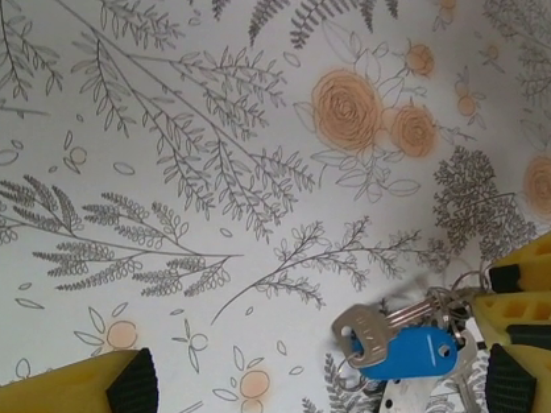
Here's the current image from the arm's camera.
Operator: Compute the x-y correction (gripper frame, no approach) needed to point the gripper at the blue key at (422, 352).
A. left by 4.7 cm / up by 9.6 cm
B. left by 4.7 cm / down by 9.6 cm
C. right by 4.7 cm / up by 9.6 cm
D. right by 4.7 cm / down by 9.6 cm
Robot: D
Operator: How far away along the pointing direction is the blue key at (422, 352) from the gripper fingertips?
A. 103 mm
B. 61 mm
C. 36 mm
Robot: A
